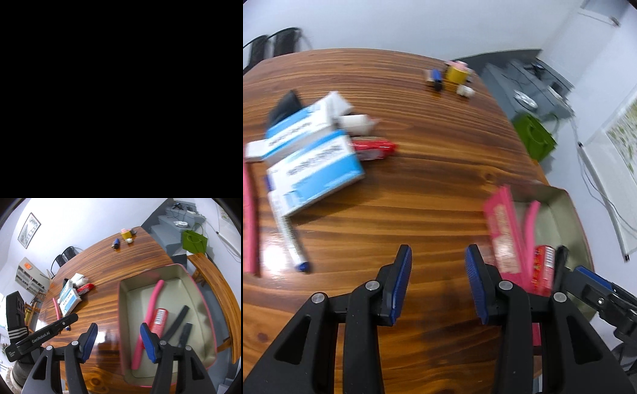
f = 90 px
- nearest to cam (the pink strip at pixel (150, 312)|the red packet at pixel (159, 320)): The red packet
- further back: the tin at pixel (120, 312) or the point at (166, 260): The point at (166, 260)
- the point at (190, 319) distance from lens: 16.6 centimeters
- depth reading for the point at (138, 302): 24.9 centimeters
